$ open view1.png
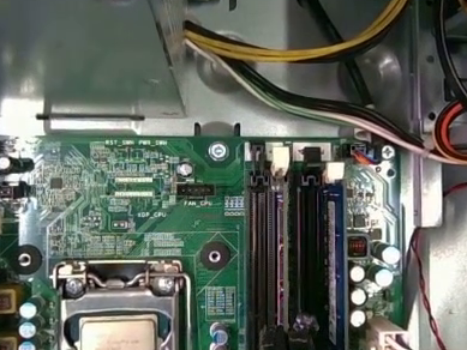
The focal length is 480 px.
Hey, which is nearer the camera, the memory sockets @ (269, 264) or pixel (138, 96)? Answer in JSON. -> {"result": "pixel (138, 96)"}
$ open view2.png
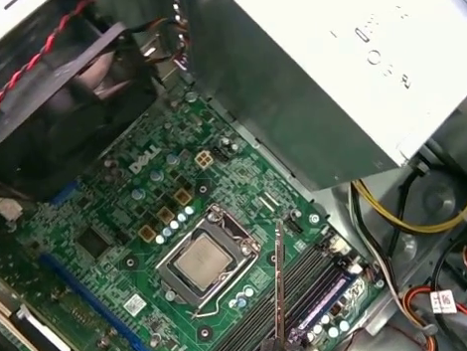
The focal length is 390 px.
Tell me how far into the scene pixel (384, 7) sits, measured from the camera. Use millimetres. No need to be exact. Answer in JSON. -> {"result_mm": 169}
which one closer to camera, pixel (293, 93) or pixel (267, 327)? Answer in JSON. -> {"result": "pixel (293, 93)"}
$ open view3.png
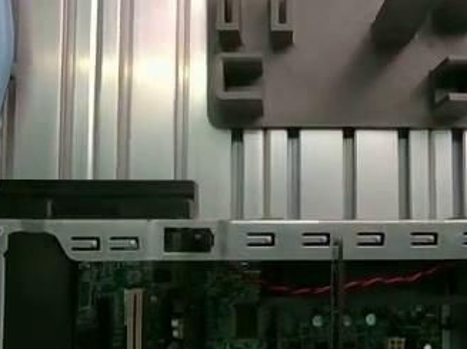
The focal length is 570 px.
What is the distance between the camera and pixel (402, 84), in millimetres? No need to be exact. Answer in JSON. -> {"result_mm": 394}
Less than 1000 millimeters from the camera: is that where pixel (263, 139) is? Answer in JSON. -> {"result": true}
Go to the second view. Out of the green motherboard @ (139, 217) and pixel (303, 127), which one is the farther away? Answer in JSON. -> {"result": "green motherboard @ (139, 217)"}
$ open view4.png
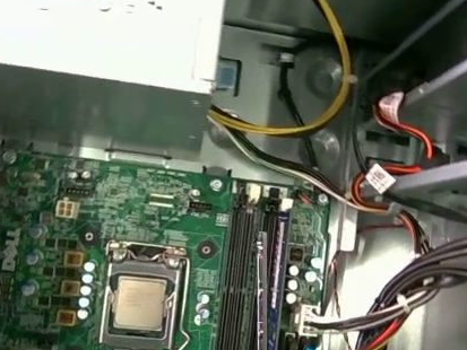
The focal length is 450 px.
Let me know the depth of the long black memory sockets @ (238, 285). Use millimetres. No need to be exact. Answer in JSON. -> {"result_mm": 284}
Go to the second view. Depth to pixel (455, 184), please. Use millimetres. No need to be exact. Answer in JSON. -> {"result_mm": 316}
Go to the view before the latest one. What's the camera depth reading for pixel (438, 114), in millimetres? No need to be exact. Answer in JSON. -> {"result_mm": 390}
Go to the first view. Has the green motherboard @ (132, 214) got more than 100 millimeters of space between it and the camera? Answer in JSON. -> {"result": true}
